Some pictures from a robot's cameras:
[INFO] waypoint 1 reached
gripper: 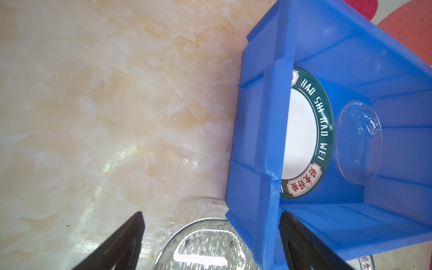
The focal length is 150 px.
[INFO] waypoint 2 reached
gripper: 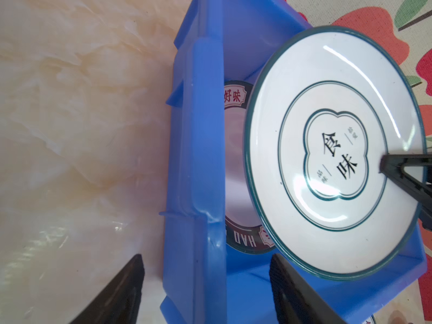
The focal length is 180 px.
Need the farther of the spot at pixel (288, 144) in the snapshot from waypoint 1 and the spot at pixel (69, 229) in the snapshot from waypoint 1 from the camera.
the spot at pixel (288, 144) in the snapshot from waypoint 1
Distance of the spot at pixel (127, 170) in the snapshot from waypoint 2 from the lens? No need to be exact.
16 centimetres
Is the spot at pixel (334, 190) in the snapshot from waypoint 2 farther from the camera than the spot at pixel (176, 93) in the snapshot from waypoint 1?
no
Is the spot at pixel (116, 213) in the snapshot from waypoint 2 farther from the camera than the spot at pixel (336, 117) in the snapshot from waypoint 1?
no
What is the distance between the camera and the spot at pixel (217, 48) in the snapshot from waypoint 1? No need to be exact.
21 centimetres
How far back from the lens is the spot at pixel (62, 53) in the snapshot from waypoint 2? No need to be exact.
14 centimetres
